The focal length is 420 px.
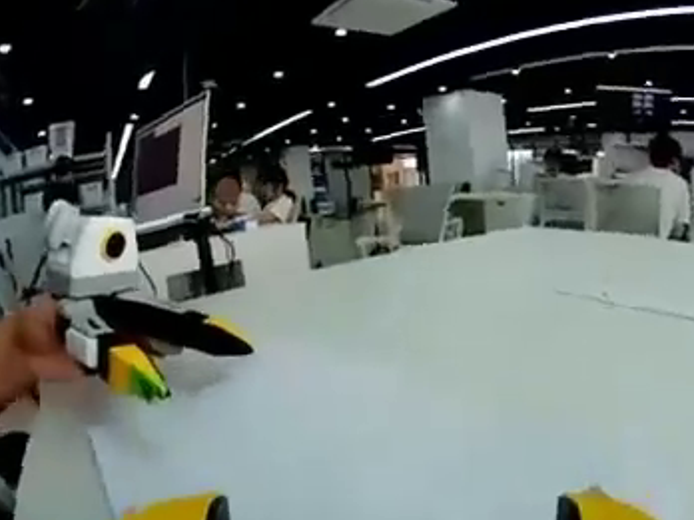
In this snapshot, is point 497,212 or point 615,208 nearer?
point 615,208

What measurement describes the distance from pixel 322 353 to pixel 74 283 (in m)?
0.227

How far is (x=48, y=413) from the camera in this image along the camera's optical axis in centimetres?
29.0

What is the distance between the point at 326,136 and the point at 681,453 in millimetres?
5741

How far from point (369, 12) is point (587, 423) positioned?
3598mm

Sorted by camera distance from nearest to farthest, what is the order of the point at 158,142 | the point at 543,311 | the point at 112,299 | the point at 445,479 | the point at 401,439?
the point at 445,479 < the point at 401,439 < the point at 112,299 < the point at 543,311 < the point at 158,142

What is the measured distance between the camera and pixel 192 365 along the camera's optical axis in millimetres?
375

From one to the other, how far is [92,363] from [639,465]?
33.8 cm

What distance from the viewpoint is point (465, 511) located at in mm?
154

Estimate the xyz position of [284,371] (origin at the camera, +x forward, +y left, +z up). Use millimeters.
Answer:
(341, 54, -92)

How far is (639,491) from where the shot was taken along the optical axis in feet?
0.445

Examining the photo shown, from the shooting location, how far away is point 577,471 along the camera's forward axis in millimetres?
162

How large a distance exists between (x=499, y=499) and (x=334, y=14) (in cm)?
361.1

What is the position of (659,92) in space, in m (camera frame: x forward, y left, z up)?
(2.144, -2.074, 1.251)

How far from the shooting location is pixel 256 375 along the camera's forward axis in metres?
0.338

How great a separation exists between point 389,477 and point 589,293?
385 mm

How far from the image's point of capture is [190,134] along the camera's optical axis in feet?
2.604

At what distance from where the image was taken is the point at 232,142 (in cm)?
570.7

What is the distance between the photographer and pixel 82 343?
0.811 feet

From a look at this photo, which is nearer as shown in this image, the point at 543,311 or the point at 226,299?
the point at 543,311

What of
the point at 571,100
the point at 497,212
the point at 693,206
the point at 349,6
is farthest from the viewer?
the point at 571,100

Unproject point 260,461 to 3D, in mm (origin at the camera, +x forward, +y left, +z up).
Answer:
(214, 51, -111)

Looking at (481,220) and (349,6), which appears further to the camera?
(481,220)
